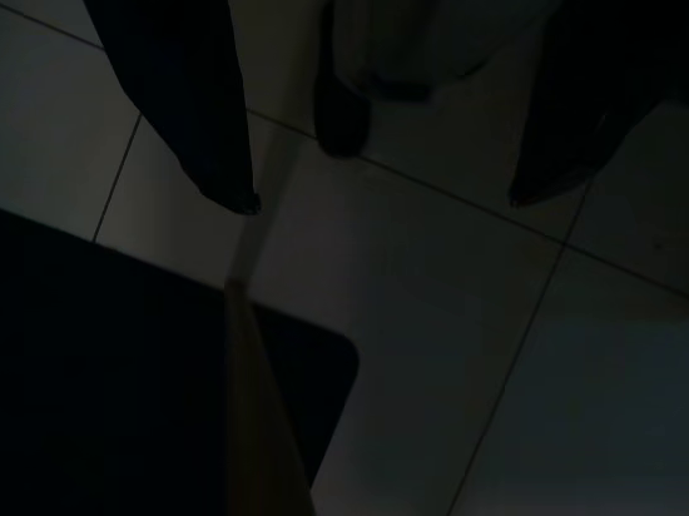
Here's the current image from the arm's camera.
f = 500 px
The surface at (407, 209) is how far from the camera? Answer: 25.6 inches.
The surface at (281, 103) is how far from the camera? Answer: 24.4 inches.
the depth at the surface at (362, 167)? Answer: 25.1 inches.
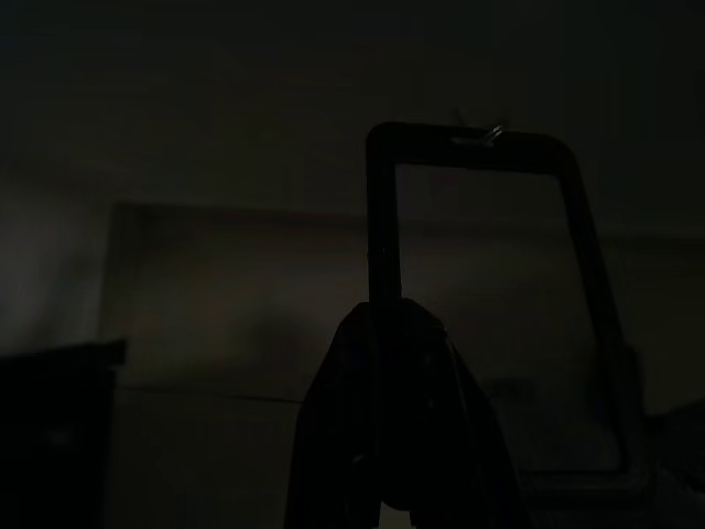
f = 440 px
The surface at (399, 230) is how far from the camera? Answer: 4.7 inches.
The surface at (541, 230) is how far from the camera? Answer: 4.9 inches.
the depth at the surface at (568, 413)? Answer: 4.2 inches.
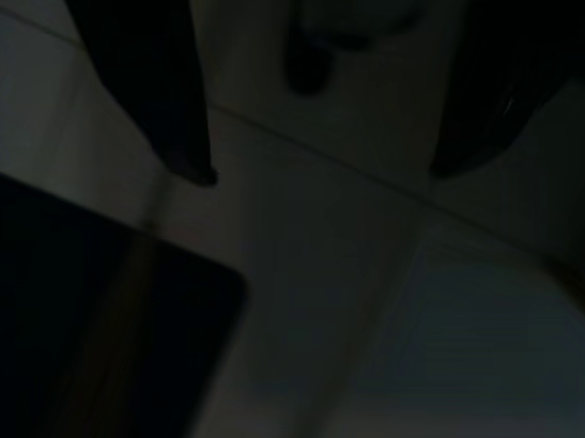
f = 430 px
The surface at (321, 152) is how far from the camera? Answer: 25.8 inches.
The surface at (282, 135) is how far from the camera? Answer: 25.3 inches.
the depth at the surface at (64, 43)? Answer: 24.9 inches.
